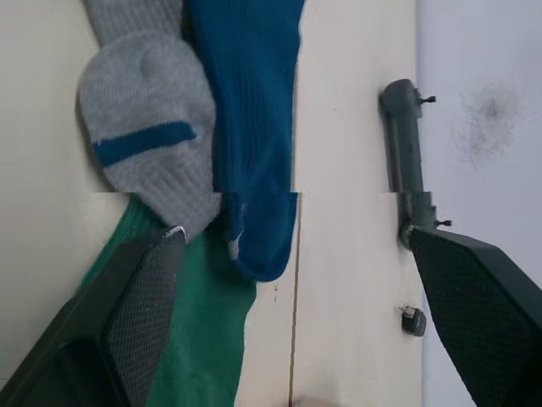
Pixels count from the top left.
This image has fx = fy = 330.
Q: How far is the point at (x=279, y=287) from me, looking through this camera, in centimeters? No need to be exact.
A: Around 21 centimeters.
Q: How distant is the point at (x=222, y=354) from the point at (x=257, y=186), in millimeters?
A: Around 82 millimeters.
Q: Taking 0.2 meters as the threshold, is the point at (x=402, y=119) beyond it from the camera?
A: Yes.
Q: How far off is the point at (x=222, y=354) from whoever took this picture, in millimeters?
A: That's 155 millimeters.
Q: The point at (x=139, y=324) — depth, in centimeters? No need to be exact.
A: 7 centimeters, roughly.
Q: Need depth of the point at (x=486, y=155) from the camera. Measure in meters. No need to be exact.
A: That's 0.51 meters.
